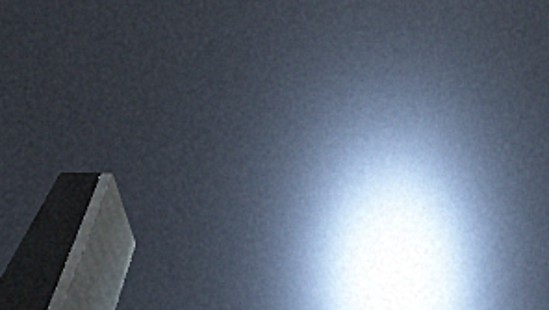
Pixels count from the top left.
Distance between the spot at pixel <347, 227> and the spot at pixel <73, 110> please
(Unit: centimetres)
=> Approximately 19.6 cm.
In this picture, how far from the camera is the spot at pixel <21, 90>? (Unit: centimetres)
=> The spot at pixel <21, 90> sits about 48.9 cm away.
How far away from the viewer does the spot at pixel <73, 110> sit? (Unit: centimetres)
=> Somewhere near 49.6 cm.
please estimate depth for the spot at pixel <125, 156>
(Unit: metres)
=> Maybe 0.519 m.
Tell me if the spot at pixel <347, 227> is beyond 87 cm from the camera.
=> No
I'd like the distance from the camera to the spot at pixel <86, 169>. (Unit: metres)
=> 0.531 m, roughly.
